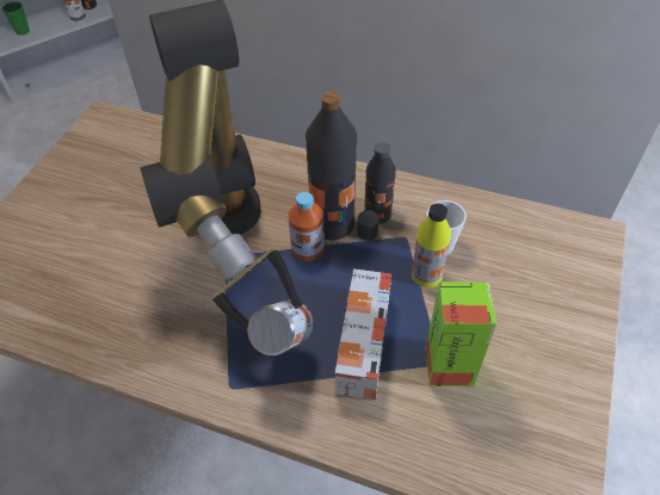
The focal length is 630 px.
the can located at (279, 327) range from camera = 92.8 centimeters
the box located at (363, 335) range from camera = 101.2 centimeters
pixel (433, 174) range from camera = 155.7 centimeters
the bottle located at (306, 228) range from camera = 112.7 centimeters
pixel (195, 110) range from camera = 95.2 centimeters
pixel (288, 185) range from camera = 133.0 centimeters
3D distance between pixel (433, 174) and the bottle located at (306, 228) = 54.4 centimeters
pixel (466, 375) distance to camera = 100.4 centimeters
